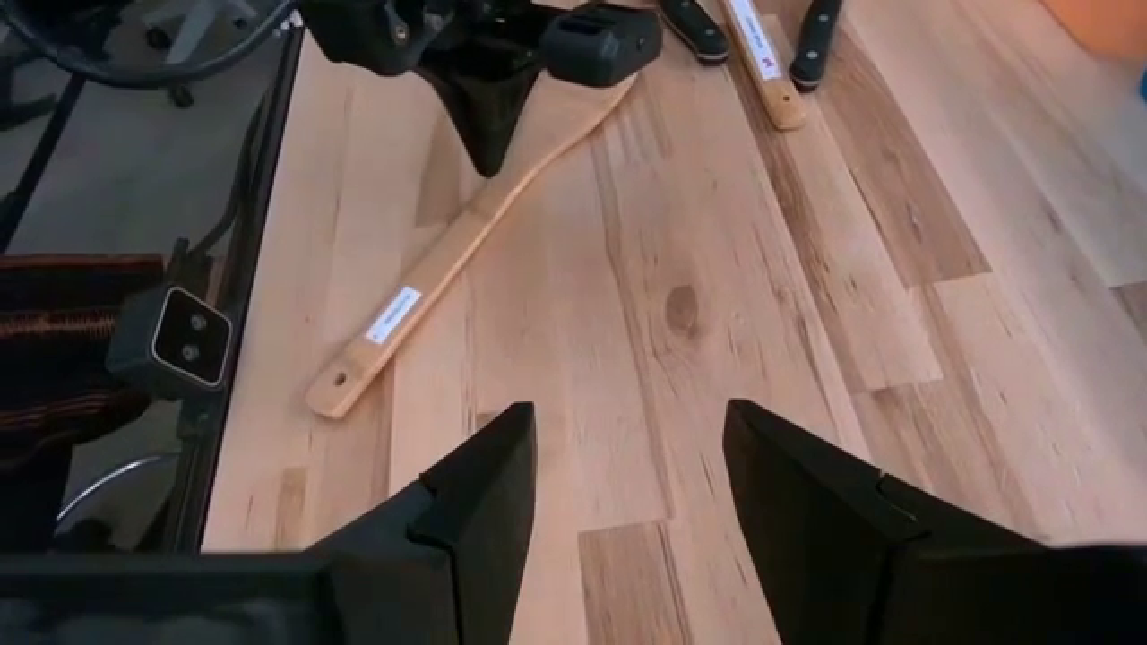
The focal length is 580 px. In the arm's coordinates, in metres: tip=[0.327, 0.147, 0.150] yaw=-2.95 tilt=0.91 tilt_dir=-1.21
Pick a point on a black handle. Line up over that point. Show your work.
Black handle: at (818, 27)
Spot straight below the gripper: (693, 556)
Error right in the image ≈ 0.109 m
Error up in the image ≈ 0.312 m
Image right, in the arm's axes = (cos(yaw), sin(yaw)) = (cos(-2.95), sin(-2.95)) = (-0.982, -0.190)
Image up, in the arm's axes = (-sin(yaw), cos(yaw)) = (0.190, -0.982)
Move = error right × image right + error up × image up = 0.109 × (-0.982, -0.190) + 0.312 × (0.190, -0.982) = (-0.048, -0.327) m
Goal = tip + move = (0.327, 0.147) + (-0.048, -0.327) = (0.279, -0.180) m
Length of the move = √((-0.048)² + (-0.327)²) = 0.331 m
Already lined up (within 0.02 m)? 0.331 ≥ 0.02, so no
